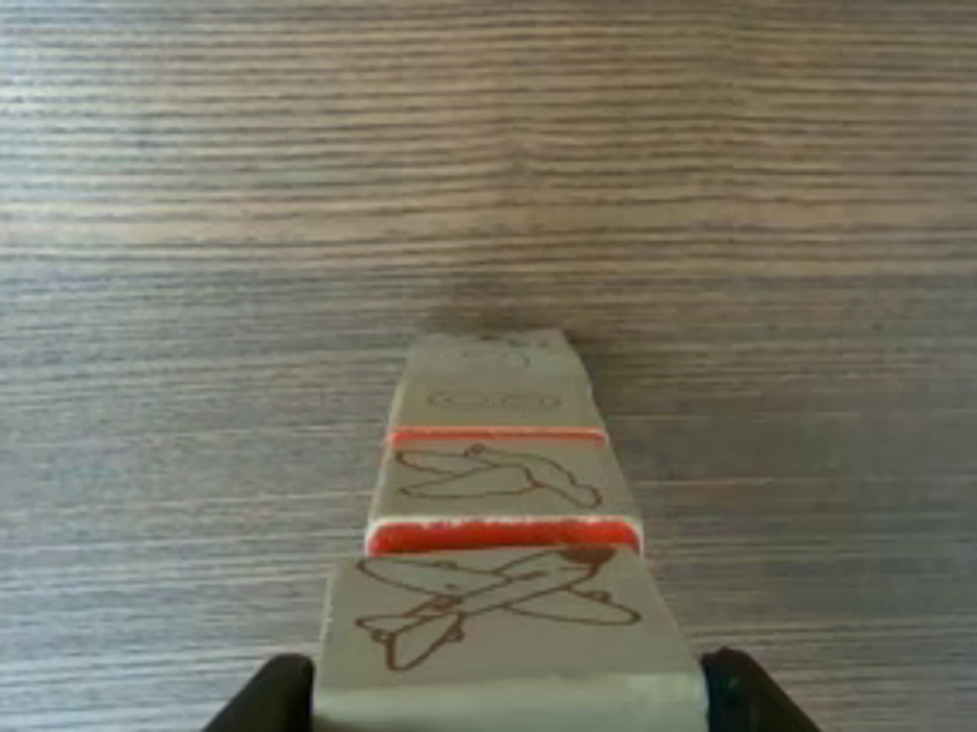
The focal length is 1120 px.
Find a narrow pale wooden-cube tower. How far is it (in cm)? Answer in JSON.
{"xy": [507, 682], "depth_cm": 8.7}
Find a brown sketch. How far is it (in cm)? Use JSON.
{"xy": [531, 585], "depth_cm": 10.5}
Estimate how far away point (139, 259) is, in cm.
23.1
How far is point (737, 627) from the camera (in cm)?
25.0
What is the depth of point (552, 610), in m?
0.10
